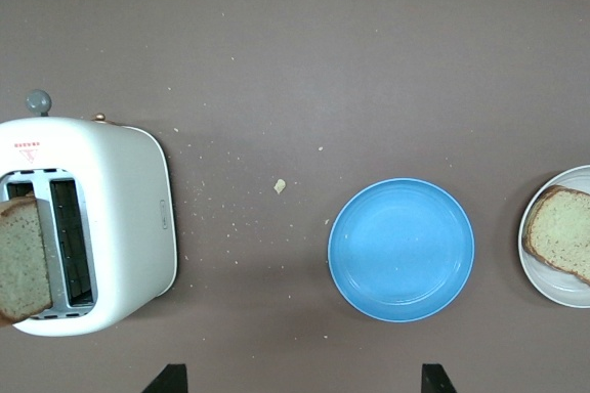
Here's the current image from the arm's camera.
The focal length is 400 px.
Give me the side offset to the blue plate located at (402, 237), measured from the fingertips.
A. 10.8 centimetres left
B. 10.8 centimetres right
B. 10.8 centimetres right
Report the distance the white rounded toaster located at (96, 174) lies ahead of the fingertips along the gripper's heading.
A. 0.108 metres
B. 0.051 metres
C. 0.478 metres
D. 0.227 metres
D. 0.227 metres
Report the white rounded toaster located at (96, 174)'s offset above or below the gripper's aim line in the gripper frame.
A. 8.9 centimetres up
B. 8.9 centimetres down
A. 8.9 centimetres up
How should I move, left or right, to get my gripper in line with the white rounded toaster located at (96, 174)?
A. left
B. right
A. left
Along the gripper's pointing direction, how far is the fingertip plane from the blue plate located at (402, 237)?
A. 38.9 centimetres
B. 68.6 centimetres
A. 38.9 centimetres
